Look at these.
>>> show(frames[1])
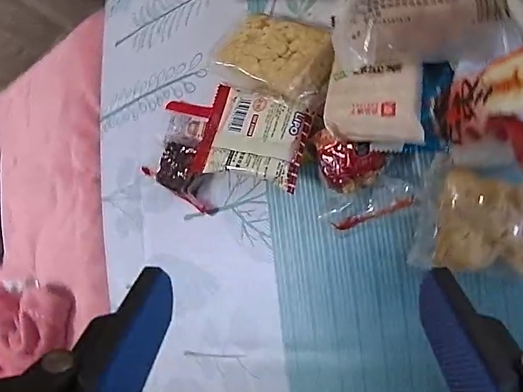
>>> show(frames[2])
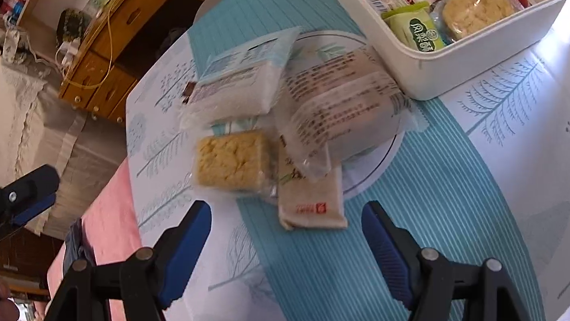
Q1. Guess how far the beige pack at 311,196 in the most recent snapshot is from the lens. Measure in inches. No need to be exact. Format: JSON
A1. {"result_in": 8}

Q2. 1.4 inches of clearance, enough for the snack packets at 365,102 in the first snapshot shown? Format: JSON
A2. {"result": false}

